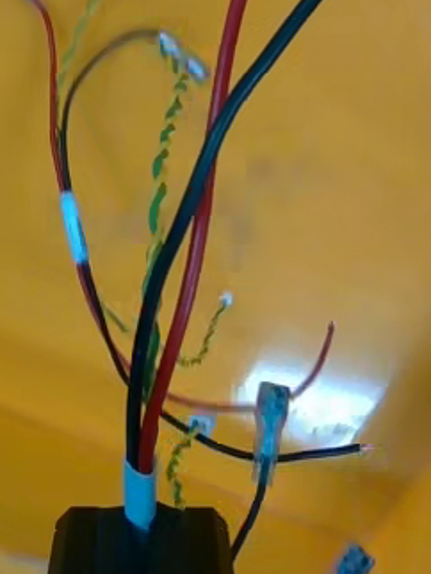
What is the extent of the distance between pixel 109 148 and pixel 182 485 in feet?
0.563

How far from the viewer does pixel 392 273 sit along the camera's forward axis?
0.935ft

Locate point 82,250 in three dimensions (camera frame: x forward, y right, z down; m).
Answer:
(0.274, -0.052, -0.014)

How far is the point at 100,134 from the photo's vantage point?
248 millimetres

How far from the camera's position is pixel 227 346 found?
0.991ft

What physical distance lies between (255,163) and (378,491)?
178mm

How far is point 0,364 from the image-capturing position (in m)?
0.305

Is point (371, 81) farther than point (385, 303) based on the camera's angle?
No

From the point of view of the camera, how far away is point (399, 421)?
328 millimetres

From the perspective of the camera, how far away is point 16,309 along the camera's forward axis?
28.9 centimetres

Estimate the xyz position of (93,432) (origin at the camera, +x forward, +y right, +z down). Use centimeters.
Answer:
(32.7, -5.6, 6.5)

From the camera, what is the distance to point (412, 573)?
33.4 cm

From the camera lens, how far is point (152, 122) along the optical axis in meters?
0.246

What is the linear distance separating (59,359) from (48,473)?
0.049m

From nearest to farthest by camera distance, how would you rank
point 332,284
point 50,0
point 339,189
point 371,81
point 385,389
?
point 50,0, point 371,81, point 339,189, point 332,284, point 385,389

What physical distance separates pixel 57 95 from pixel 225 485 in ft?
0.660

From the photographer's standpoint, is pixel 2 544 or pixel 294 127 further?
pixel 2 544
